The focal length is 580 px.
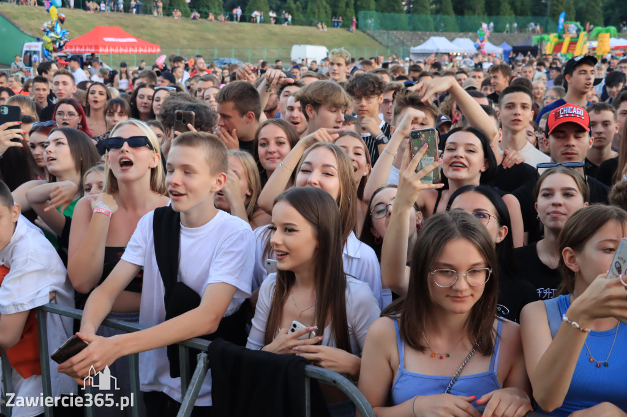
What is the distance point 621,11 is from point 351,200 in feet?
270

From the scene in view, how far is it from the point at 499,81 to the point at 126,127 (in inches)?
308

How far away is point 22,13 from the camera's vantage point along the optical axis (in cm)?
4031

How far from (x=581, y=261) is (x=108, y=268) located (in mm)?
2508

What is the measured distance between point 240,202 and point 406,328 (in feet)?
5.67

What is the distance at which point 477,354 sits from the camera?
7.92 ft

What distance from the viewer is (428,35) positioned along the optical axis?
56.9 m

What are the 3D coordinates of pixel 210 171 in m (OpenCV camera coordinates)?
(-0.57, -0.20, 3.16)

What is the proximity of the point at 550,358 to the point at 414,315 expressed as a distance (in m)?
0.57

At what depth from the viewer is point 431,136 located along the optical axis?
3098 millimetres

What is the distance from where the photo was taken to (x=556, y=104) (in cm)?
670

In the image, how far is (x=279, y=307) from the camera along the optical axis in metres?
2.78

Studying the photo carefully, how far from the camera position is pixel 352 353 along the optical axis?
269 cm

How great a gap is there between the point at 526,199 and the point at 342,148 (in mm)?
1393

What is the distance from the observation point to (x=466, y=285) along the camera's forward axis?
7.67 ft

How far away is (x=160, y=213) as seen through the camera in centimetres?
316

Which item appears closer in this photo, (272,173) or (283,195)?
(283,195)

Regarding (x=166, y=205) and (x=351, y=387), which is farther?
(x=166, y=205)

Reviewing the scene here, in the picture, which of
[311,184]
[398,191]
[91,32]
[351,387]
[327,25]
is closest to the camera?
[351,387]

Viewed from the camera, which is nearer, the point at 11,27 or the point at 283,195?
the point at 283,195

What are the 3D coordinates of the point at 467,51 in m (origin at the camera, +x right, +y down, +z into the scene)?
(11.74, -11.98, 43.97)

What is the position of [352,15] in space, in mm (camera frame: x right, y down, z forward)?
(4448, -21757, 64938)

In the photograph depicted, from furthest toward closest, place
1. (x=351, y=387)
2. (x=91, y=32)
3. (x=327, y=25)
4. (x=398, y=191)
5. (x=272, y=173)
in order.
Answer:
(x=327, y=25) > (x=91, y=32) > (x=272, y=173) > (x=398, y=191) > (x=351, y=387)
